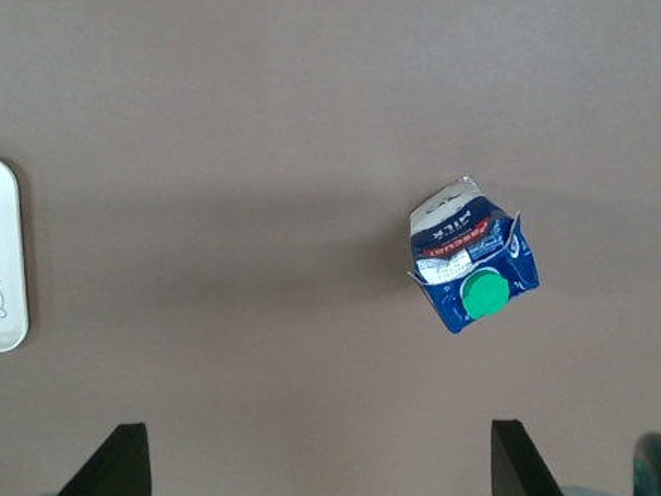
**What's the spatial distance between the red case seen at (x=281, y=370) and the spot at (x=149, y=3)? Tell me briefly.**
This image doesn't seem to have a red case in it.

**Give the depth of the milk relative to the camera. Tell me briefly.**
The camera sees the milk at a depth of 15.9 in.

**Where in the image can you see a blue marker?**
I don't see any blue marker in this image.

